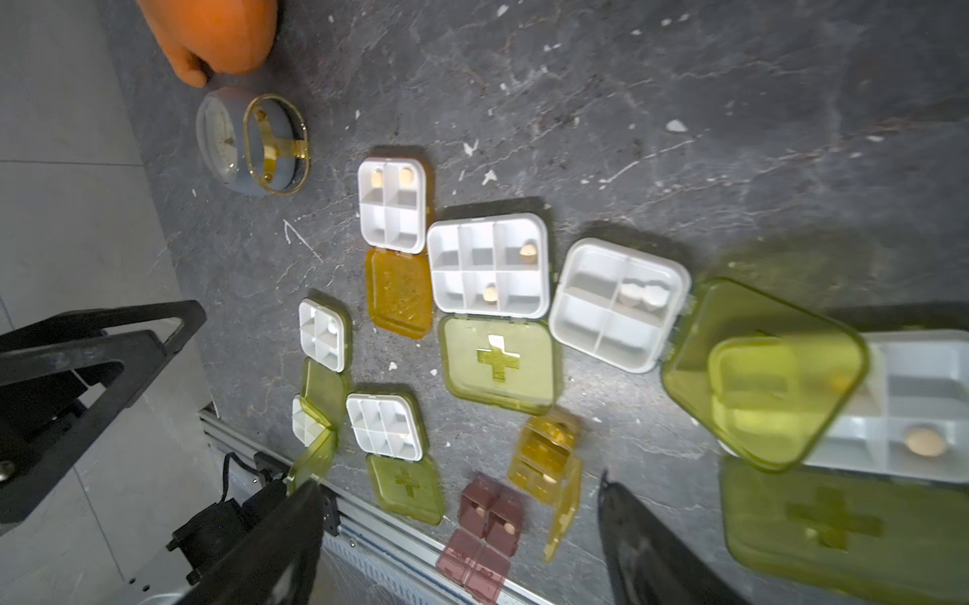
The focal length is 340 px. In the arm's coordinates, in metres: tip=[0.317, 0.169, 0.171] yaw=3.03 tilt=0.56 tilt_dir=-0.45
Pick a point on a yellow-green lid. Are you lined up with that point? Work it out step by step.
Yellow-green lid: pixel (765, 368)
Going straight down, the gripper lands at: (588, 328)
Offset right in the picture ≈ 0.089 m
Offset up in the picture ≈ -0.003 m
Picture right, in the arm's axes = (cos(yaw), sin(yaw)) = (cos(3.03), sin(3.03)) = (-0.994, 0.111)
Picture up, in the arm's axes = (-sin(yaw), cos(yaw)) = (-0.111, -0.994)
Move = offset right × picture right + offset up × picture up = 0.089 × (-0.994, 0.111) + (-0.003) × (-0.111, -0.994) = (-0.088, 0.013) m
Goal = tip + move = (0.317, 0.169) + (-0.088, 0.013) = (0.229, 0.182) m
Length of the move = √((-0.088)² + 0.013²) = 0.089 m
Lined up (within 0.02 m)? 0.089 ≥ 0.02, so no
